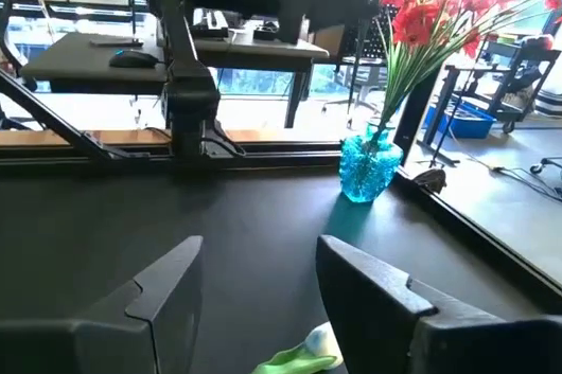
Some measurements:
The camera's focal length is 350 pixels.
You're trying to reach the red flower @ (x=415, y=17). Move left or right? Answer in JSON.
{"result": "right"}
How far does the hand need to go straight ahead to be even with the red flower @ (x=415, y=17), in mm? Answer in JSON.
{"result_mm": 328}
